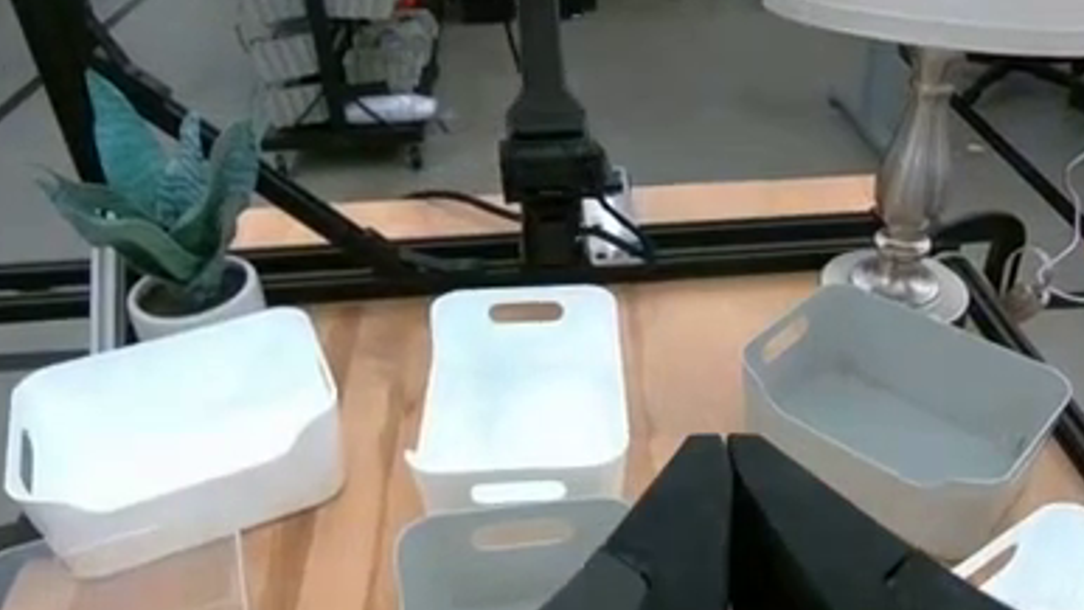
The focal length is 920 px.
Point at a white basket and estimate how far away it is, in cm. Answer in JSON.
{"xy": [526, 406], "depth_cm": 61.3}
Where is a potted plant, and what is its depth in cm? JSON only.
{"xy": [175, 192], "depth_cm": 63.7}
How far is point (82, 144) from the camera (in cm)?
69.0
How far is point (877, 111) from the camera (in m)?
2.77
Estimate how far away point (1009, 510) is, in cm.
59.9
